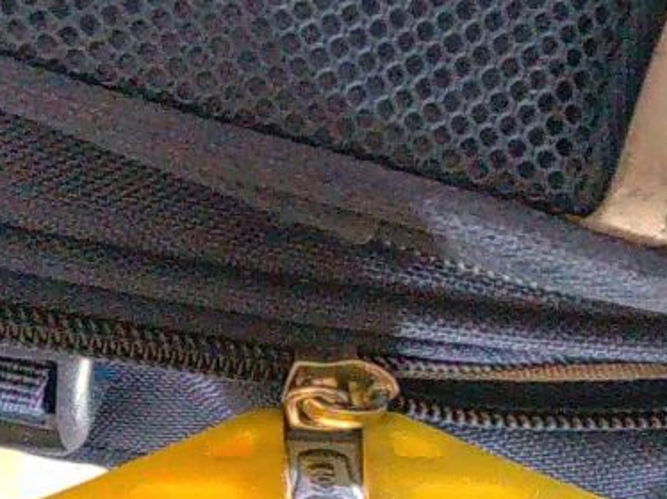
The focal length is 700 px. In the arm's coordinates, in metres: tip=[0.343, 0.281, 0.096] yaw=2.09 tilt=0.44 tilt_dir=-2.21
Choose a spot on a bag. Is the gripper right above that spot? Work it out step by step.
Bag: at (166, 88)
Spot straight below the gripper: (329, 449)
Error right in the picture ≈ -0.015 m
Error up in the picture ≈ 0.047 m
Picture right, in the arm's axes = (cos(yaw), sin(yaw)) = (cos(2.09), sin(2.09)) = (-0.496, 0.868)
Picture up, in the arm's axes = (-sin(yaw), cos(yaw)) = (-0.868, -0.496)
Move = error right * picture right + error up * picture up = -0.015 * (-0.496, 0.868) + 0.047 * (-0.868, -0.496) = (-0.033, -0.036) m
Goal = tip + move = (0.343, 0.281) + (-0.033, -0.036) = (0.310, 0.245) m
Distance to move = sqrt((-0.033)^2 + (-0.036)^2) = 0.049 m
Lined up (within 0.02 m)? 0.049 >= 0.02, so no
